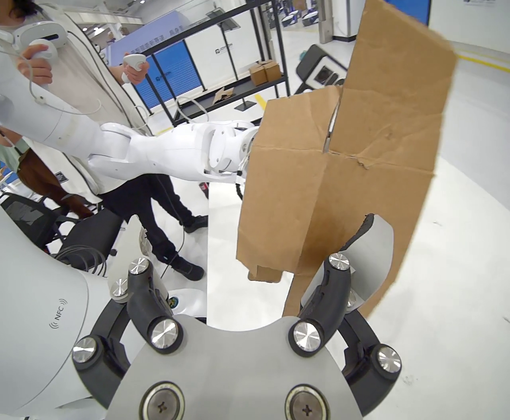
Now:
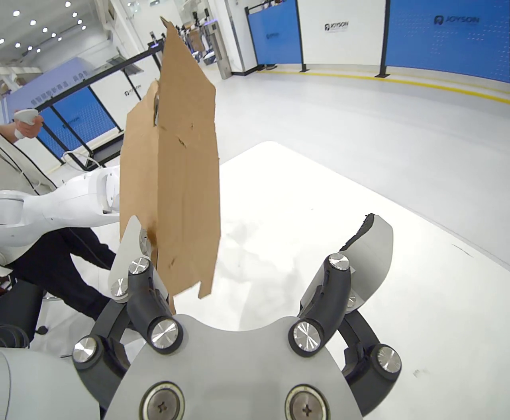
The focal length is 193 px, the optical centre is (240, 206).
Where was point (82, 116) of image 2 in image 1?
[173, 70]
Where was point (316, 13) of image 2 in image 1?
out of view
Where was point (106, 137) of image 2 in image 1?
[192, 93]
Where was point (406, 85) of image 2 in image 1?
out of view
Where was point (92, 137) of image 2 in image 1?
[180, 92]
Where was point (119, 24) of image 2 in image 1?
out of view
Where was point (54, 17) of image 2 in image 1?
out of view
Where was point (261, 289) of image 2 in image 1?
hidden
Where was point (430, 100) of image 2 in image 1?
out of view
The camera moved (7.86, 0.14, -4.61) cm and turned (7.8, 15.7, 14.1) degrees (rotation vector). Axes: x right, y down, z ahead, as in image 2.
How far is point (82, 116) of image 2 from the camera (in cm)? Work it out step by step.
In image 1: (173, 70)
Lens distortion: small
Corrected for the turn = (173, 70) rotated by (-7.8, -15.7, -14.1) degrees = (82, 115)
Parallax in y = 115 − 116 = -1 px, too small to triangulate
Depth by eye ≈ 348.9 cm
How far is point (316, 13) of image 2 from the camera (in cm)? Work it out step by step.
In image 1: out of view, so can't triangulate
Depth by eye ≈ 237.0 cm
